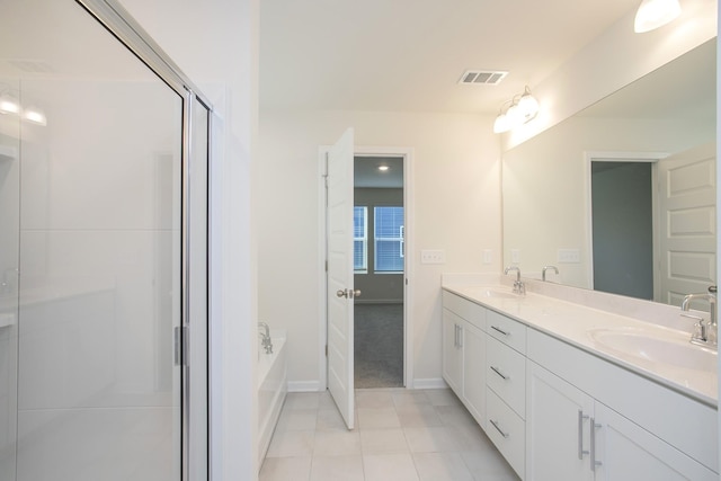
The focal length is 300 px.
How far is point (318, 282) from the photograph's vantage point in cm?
258

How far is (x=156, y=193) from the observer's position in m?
1.03

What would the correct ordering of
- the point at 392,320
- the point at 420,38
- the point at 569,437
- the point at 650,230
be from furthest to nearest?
the point at 392,320 → the point at 420,38 → the point at 650,230 → the point at 569,437

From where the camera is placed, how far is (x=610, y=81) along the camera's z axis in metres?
1.63

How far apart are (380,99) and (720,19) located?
201 cm

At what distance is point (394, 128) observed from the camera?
2.65 metres

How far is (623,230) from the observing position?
1.60m

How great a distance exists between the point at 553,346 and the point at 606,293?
70 cm

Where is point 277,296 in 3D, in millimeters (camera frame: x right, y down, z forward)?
(-707, 481, 2572)

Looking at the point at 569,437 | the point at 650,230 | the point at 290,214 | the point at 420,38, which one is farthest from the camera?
the point at 290,214

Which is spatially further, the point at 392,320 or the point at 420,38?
the point at 392,320

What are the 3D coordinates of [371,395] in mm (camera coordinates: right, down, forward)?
(89, 1290, 2498)

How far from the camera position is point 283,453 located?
70.6 inches

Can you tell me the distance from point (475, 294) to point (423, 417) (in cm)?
96

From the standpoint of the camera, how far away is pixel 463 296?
2.20 meters

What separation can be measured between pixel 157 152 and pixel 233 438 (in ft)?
3.51

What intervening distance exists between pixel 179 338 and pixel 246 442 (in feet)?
1.54

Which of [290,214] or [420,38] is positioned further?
[290,214]

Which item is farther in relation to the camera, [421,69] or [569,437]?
[421,69]

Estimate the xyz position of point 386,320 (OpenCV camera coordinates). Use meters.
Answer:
(0.46, 1.39, 5.21)

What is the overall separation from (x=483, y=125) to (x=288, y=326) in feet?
8.10

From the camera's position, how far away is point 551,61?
1.94 metres

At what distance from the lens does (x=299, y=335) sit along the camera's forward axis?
2.57 meters
